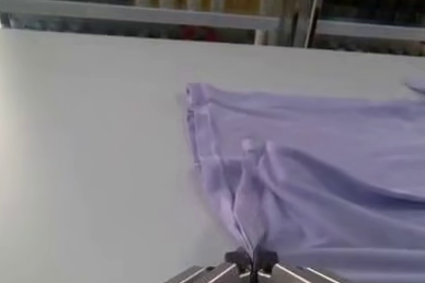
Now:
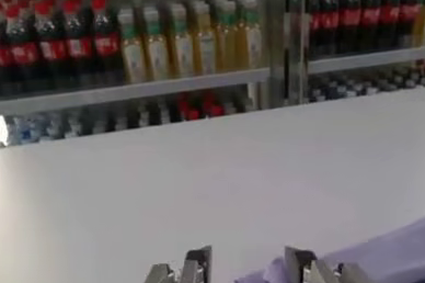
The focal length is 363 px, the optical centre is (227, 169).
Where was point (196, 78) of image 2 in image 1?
[203, 13]
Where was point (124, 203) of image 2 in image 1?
[93, 95]
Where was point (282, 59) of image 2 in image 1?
[292, 13]
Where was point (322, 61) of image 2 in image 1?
[333, 23]
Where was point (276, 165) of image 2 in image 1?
[253, 92]
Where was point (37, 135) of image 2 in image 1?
hidden
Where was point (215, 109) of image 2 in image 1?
hidden
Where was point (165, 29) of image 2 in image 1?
out of view
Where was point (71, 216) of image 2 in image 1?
[37, 96]
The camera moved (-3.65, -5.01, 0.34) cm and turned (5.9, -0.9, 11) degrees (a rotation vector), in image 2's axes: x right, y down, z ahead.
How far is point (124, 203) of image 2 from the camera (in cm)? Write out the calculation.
In image 1: (93, 95)
Lens distortion: small
With the camera's turn undone = (93, 95) rotated by (-5.9, 0.9, -11) degrees = (93, 159)
Disparity in y = 159 - 203 = -44 px
Pixels from centre = 159 - 169 = -10 px
Depth = (focal length * move down - pixels from centre * move ahead) / disparity = (363 * (-5.01) - (-10) * 0.34) / (-44) = (-1818.63 - (-3.4)) / (-44) = -1815.23 / (-44) = 41.3 cm
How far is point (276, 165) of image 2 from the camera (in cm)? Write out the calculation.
In image 1: (253, 92)
Lens distortion: small
With the camera's turn undone = (253, 92) rotated by (-5.9, 0.9, -11) degrees = (247, 126)
Disparity in y = 126 - 165 = -39 px
Pixels from centre = 126 - 169 = -43 px
Depth = (focal length * move down - pixels from centre * move ahead) / disparity = (363 * (-5.01) - (-43) * 0.34) / (-39) = (-1818.63 - (-14.62)) / (-39) = -1804.01 / (-39) = 46.3 cm
